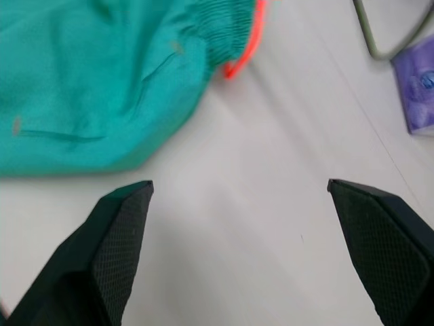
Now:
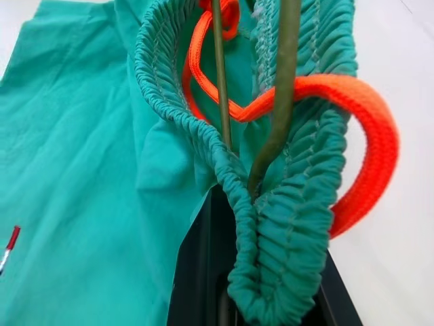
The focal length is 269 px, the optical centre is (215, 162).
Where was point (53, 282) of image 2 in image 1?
out of view
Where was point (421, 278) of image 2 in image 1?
[272, 169]
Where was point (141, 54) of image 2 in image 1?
out of view
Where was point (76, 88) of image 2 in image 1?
out of view
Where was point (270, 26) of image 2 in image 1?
out of view
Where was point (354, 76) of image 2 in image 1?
moved
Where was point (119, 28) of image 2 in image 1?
out of view
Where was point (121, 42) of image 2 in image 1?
out of view
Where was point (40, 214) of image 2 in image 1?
out of view
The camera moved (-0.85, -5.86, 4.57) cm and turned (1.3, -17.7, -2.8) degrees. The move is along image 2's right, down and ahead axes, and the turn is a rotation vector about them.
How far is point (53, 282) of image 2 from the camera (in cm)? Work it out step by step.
Match in image 1: out of view, so can't triangulate
Estimated depth ≈ 12.5 cm
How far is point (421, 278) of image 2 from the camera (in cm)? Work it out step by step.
Match in image 1: (272, 169)
Lens distortion: small
Without the rotation = (272, 169) rotated by (-1.3, 17.7, 2.8) degrees = (368, 182)
Shift in y = 182 - 278 = -96 px
Pixels from centre = 182 - 162 = 20 px
Depth = (focal length · move down - pixels from centre · move ahead) / shift = (269 · (-5.86) - 20 · 4.57) / (-96) = (-1576.34 - 91.4) / (-96) = -1667.74 / (-96) = 17.4 cm
